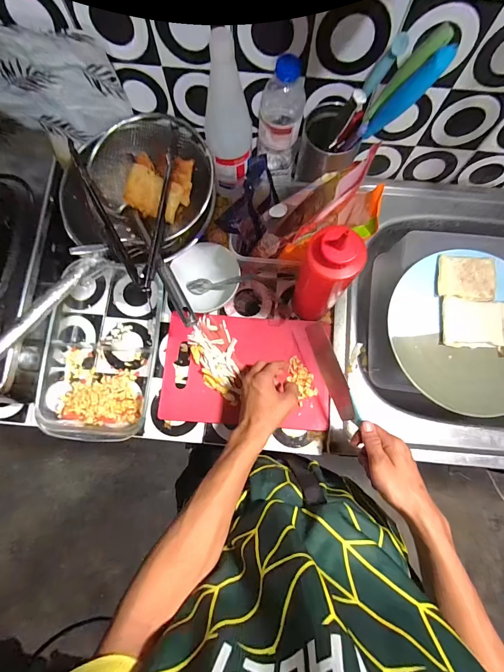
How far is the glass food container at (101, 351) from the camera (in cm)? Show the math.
Opposite edges: (116, 265), (83, 441)
True size ≈ 30.1 cm
Size in pixels = √((116 − 83)² + (441 − 265)²) = 179 px
Focal length ≈ 320 px
Depth = focal length × true size ÷ size in pixels = 320 × 30.1 ÷ 179 = 53.8 cm
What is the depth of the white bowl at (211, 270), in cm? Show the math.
Opposite edges: (194, 245), (225, 304)
True size ≈ 11.8 cm
Size in pixels = √((225 − 194)² + (304 − 245)²) = 67 px
Depth = focal length × true size ÷ size in pixels = 320 × 11.8 ÷ 67 = 56.4 cm
